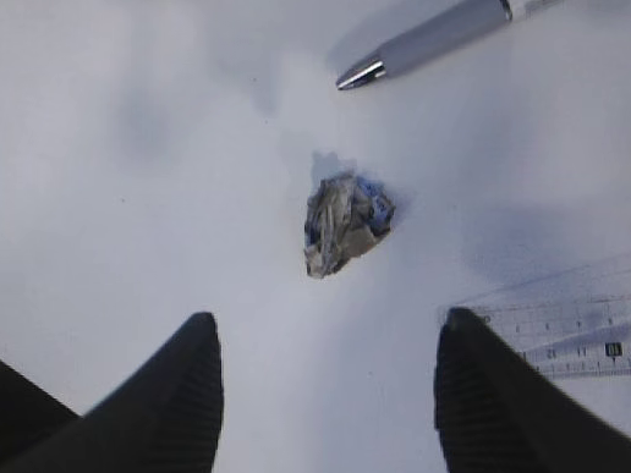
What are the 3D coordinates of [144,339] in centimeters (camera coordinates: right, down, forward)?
(-6.5, 3.9, 23.4)

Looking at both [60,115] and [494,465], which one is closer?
[494,465]

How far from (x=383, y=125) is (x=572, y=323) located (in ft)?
0.312

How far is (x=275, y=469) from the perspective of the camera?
24.7cm

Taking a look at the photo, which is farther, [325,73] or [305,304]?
[305,304]

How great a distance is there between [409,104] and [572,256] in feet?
0.252

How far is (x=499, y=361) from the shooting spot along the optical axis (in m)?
0.095

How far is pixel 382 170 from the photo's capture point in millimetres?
202

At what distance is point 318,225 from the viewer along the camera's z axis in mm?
198

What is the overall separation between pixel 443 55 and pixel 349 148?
1.68 inches

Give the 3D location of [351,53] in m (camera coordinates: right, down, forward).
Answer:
(0.012, -0.059, 0.191)

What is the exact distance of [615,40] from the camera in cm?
18.1

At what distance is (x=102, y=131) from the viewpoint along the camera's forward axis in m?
0.209

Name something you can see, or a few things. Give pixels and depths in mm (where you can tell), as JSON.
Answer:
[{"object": "short clear plastic ruler", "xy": [591, 320]}, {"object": "grey-barrelled pen", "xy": [475, 21], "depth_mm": 175}]

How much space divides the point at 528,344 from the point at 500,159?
67mm

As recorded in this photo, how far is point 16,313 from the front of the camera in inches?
9.35

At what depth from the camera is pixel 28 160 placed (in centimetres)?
21.6

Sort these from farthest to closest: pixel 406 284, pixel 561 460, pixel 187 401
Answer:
pixel 406 284, pixel 187 401, pixel 561 460
